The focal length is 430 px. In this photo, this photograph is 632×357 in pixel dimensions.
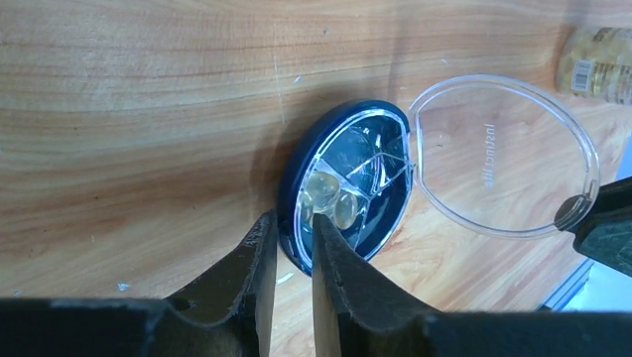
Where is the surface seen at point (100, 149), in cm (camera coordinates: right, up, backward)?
(-5.7, 0.8, -11.2)

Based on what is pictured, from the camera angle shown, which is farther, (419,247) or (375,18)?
(419,247)

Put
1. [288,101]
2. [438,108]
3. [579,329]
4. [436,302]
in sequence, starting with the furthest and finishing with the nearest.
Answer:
[436,302], [438,108], [288,101], [579,329]

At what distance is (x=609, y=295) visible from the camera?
2.287 feet

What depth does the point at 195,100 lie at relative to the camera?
0.415 ft

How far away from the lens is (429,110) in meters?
0.216

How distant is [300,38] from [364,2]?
34 millimetres

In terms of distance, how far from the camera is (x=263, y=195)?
0.517 feet

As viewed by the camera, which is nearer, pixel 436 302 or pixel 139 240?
pixel 139 240

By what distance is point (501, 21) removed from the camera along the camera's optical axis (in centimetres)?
23.9

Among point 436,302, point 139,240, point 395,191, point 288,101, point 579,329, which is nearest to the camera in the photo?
point 579,329

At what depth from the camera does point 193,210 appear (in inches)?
5.46

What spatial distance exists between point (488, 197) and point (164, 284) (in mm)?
240

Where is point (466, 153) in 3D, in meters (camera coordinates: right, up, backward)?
(0.090, 0.015, -0.262)

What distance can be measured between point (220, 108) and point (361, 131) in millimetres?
60

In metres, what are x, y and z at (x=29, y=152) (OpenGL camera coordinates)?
(-0.069, 0.006, -0.100)

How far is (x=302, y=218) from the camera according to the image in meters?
0.161

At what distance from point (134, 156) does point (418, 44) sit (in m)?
0.133

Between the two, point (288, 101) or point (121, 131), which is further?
point (288, 101)

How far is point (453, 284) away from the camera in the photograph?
31.3cm

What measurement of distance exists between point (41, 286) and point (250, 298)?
2.79 inches

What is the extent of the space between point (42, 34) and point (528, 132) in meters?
0.312

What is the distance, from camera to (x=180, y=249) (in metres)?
0.140
